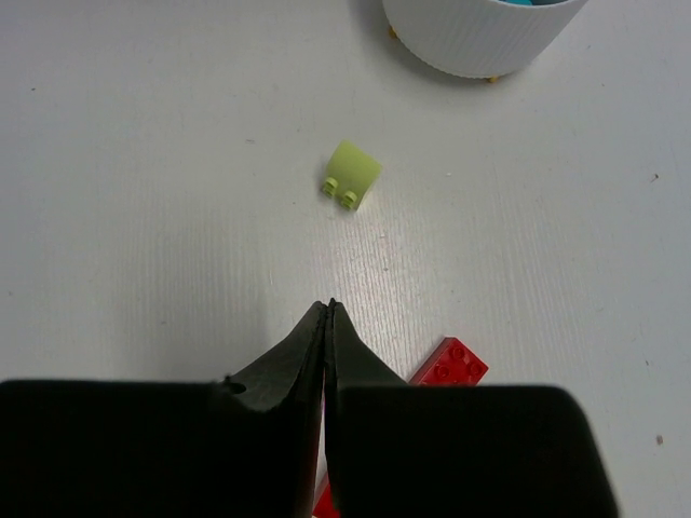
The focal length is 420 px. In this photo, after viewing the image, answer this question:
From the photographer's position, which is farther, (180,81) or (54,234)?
(180,81)

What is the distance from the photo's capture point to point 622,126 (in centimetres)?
35.0

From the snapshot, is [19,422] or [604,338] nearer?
[19,422]

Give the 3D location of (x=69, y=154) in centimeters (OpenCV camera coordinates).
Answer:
(-19.8, -7.9, 29.9)

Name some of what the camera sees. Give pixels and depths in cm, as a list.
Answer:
- red brick (449, 365): 28.3 cm

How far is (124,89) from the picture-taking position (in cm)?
31.2

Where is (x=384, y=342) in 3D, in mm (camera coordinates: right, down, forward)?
(28, 55, 300)

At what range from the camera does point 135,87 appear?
313 millimetres

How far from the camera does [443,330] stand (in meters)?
0.30

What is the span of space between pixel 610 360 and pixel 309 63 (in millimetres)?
325

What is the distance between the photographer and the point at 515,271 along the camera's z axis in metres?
0.32

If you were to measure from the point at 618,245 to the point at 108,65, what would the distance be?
0.42 m

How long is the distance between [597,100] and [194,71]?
1.079ft

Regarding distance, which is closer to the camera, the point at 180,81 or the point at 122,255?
the point at 122,255

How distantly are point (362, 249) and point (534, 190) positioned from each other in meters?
0.15

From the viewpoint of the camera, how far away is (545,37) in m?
0.28

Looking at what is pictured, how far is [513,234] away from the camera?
1.062 ft

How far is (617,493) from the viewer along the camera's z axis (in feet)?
0.98
